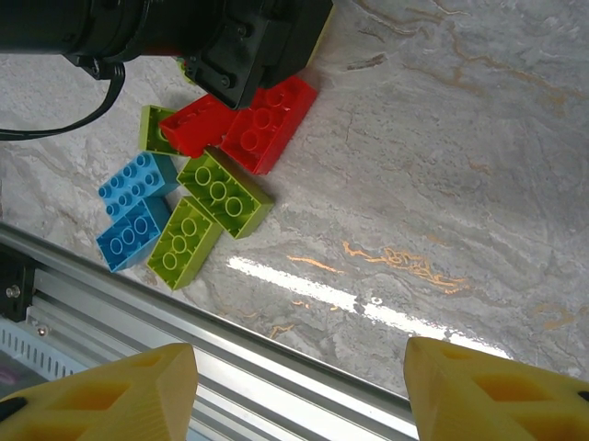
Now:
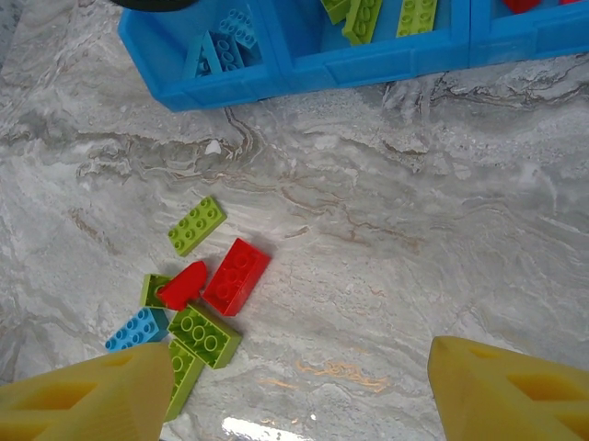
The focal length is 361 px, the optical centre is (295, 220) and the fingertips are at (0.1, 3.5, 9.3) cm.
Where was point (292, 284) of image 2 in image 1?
[350, 140]
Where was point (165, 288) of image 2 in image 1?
[171, 129]
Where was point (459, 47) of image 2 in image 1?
out of view
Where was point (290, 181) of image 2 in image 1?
out of view
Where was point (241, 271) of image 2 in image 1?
[275, 112]
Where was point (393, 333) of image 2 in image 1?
[489, 226]
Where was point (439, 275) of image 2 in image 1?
[586, 153]
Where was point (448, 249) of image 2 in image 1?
out of view
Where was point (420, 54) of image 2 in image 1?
out of view
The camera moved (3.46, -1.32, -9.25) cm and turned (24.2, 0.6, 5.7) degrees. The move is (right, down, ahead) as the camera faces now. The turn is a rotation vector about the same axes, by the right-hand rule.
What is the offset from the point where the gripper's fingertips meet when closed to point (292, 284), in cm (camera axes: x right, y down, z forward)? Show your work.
In image 1: (350, 140)
Lens distortion: small
With the camera's turn undone = (350, 140) rotated by (-24.2, -0.6, -5.7) degrees = (345, 290)
Shift in x = 345 − 292 = 53 px
Pixels from centre = 345 − 295 = 50 px
Depth = (focal length × move right − pixels from centre × move ahead) ÷ shift = (361 × 3.46 − 50 × (-9.25)) ÷ 53 = (1249.06 − (-462.5)) ÷ 53 = 1711.56 ÷ 53 = 32.3 cm
Right of the camera = (x − centre x) × depth ÷ focal length = (292 − 295) × 32.3 ÷ 361 = -0.3 cm
Down from the camera = (y − centre y) × depth ÷ focal length = (284 − 220) × 32.3 ÷ 361 = 5.7 cm
From the fingertips = (right, down, depth) − fingertips = (-0.3, 5.7, 32.3) − (0.1, 3.5, 9.3) = (-0.4, 2.2, 23.0) cm
Between the fingers? no
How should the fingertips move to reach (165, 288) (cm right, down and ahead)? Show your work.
In image 1: (171, 129)
Lens distortion: small
With the camera's turn undone = (171, 129) rotated by (-24.2, -0.6, -5.7) degrees = (167, 297)
Shift in y = 297 − 288 = 9 px, too small to triangulate
Depth by eye ≈ 32.1 cm
Right of the camera ≈ -11.7 cm
Down from the camera ≈ 6.1 cm
From the fingertips = (right, down, depth) − fingertips = (-11.7, 6.1, 32.1) − (0.1, 3.5, 9.3) = (-11.8, 2.6, 22.8) cm
Between the fingers? no
